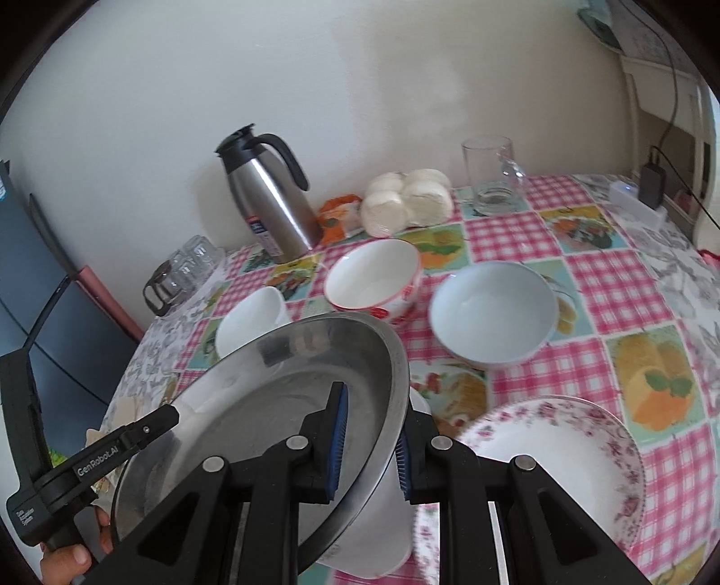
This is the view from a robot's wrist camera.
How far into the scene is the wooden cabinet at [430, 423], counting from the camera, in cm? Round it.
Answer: I'd need a view that shows the wooden cabinet, and this one doesn't.
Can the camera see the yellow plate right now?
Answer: nope
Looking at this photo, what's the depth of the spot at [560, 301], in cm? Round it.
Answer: 25 cm
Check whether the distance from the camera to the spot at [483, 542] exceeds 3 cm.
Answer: yep
